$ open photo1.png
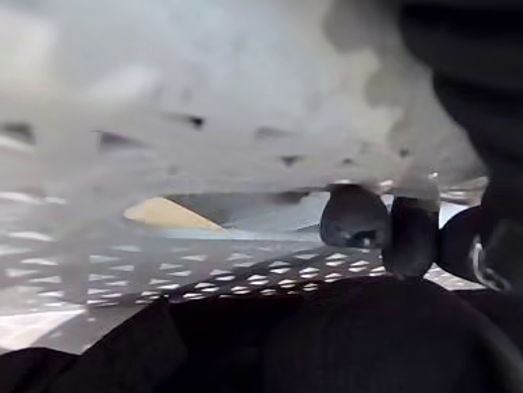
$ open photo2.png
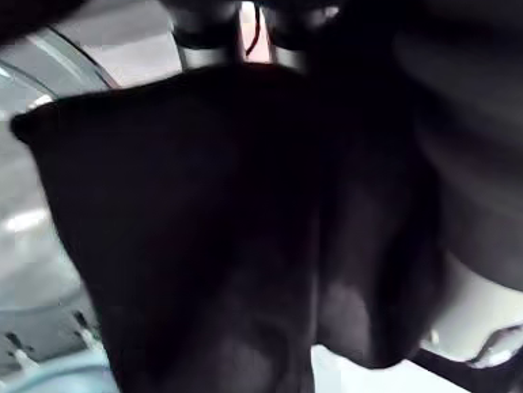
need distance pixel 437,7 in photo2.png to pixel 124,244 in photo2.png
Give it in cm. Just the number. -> 6.9
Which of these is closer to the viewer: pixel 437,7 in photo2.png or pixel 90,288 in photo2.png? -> pixel 437,7 in photo2.png
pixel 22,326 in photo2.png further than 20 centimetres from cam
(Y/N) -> Y
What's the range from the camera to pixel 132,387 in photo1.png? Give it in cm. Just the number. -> 11.3
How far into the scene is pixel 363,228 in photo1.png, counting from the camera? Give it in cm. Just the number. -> 9.1
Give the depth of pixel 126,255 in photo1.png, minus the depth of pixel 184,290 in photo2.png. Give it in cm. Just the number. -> 3.5
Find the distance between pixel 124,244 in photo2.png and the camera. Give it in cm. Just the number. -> 8.4
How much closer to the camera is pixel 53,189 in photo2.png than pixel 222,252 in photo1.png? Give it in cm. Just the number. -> 3.3
